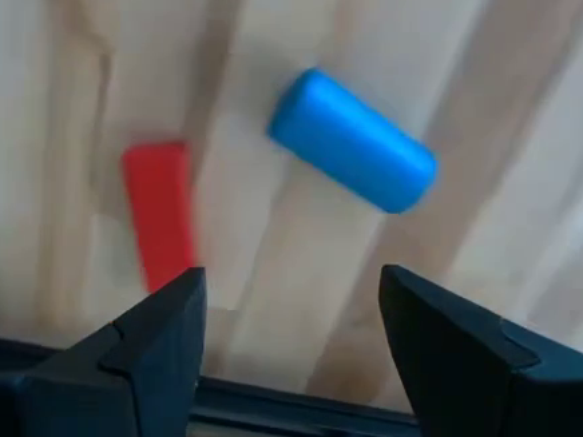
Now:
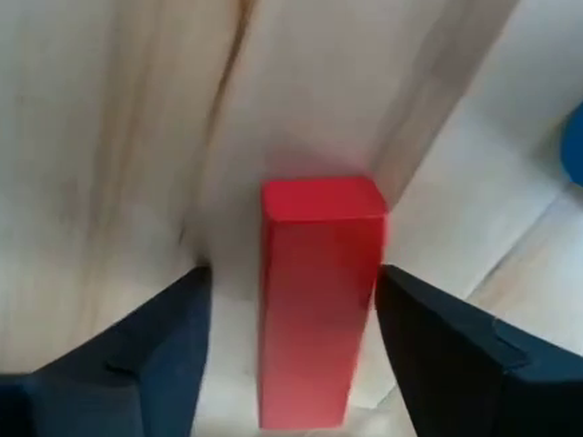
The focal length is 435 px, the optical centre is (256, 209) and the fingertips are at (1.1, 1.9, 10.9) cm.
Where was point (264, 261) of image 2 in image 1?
[130, 196]
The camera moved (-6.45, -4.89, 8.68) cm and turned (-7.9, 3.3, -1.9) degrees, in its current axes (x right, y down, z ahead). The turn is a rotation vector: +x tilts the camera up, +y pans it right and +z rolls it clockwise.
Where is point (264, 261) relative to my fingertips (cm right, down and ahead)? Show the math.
Match in image 1: (130, 196)
Lens distortion: small
With the camera's turn undone = (130, 196) rotated by (7.9, -3.3, 1.9) degrees = (102, 130)
Disparity in x = 102 - 264 = -162 px
Pixels from centre = 102 - 256 = -154 px
Depth = (focal length * move right - pixels from centre * move ahead) / disparity = (435 * (-6.45) - (-154) * 8.68) / (-162) = (-2805.75 - (-1336.72)) / (-162) = -1469.03 / (-162) = 9.1 cm
Right of the camera = (x - centre x) * depth / focal length = (264 - 256) * 9.1 / 435 = 0.2 cm
Down from the camera = (y - centre y) * depth / focal length = (261 - 209) * 9.1 / 435 = 1.1 cm
From the fingertips = (right, down, depth) - fingertips = (0.2, 1.1, 9.1) - (1.1, 1.9, 10.9) = (-0.9, -0.8, -1.8) cm
Between the fingers? maybe
